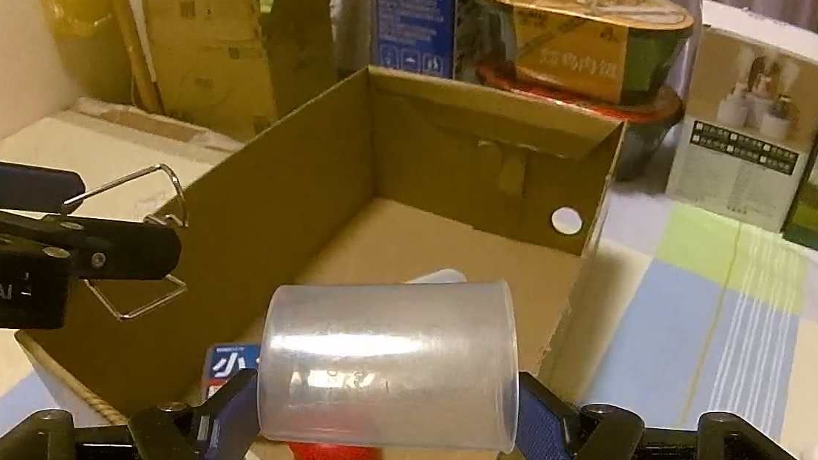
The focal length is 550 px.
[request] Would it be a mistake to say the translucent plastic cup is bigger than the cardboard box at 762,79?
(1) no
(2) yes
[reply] 2
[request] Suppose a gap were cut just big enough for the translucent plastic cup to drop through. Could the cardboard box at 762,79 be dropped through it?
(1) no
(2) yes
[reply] 1
